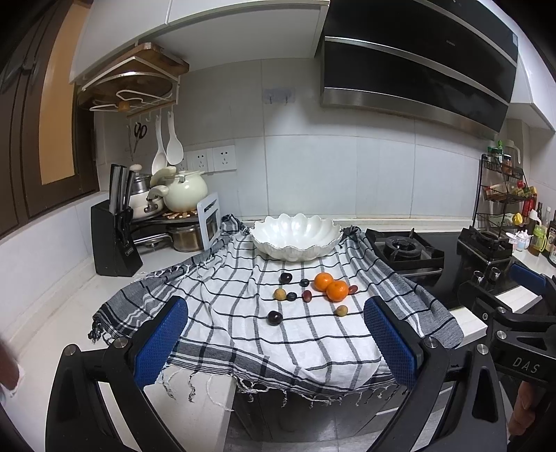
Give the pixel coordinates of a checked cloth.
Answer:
(226,334)

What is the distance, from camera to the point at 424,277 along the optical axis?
1.516 ft

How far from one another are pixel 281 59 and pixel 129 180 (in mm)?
648

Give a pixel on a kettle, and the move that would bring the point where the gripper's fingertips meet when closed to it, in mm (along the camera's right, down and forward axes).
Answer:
(184,196), offset (-288, -159, 499)

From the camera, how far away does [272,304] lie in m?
0.433

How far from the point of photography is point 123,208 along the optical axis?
50.7cm

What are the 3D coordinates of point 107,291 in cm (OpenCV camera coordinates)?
(-48.5, 15.9, 46.0)

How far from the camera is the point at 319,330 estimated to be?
0.359m

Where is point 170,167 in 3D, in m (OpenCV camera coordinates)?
(-0.319, -0.209, 0.571)

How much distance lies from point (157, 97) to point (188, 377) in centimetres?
75.6

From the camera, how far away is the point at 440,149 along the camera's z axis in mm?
649

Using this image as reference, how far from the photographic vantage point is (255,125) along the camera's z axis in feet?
2.240

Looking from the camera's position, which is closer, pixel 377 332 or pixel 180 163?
pixel 377 332

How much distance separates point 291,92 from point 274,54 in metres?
0.162

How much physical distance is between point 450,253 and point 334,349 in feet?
1.912

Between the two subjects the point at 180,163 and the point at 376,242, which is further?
the point at 180,163

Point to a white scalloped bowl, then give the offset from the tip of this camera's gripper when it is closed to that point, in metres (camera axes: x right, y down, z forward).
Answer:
(295, 236), offset (0.071, -0.032, 0.611)

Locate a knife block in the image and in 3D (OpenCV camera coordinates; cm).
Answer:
(115, 243), at (-45.8, 2.2, 48.6)

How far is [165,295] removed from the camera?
1.507ft

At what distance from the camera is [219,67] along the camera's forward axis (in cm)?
59.0

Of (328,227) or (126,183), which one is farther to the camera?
(328,227)
